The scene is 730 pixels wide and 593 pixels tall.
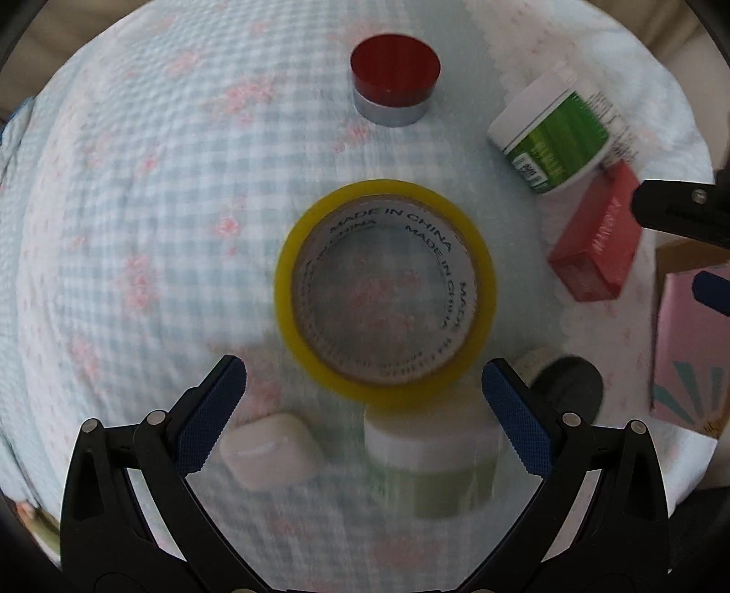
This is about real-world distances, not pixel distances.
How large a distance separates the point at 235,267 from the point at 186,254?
0.037 metres

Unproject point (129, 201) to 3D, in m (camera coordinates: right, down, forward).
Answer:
(-0.171, -0.062, 0.146)

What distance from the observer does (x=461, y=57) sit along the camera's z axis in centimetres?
16.0

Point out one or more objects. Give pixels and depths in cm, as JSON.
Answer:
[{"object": "yellow tape roll", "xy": [386, 288], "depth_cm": 14.6}]

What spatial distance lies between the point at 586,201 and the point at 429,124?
12.5 cm

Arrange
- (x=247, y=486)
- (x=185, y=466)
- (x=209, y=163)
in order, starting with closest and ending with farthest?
(x=185, y=466)
(x=247, y=486)
(x=209, y=163)

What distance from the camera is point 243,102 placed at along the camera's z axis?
6.04 inches

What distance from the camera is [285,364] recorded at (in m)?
0.141

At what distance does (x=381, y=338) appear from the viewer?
14.4 cm

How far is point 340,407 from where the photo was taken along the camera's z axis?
13.9 centimetres

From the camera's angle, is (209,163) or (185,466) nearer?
(185,466)

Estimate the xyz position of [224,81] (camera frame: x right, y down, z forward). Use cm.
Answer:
(-10.8, -16.0, 15.5)

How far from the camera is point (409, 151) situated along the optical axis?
152mm

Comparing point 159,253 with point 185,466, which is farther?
point 159,253

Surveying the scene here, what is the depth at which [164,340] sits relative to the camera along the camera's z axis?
0.140m

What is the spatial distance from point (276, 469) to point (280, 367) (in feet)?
0.204

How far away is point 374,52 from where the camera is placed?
0.122 meters
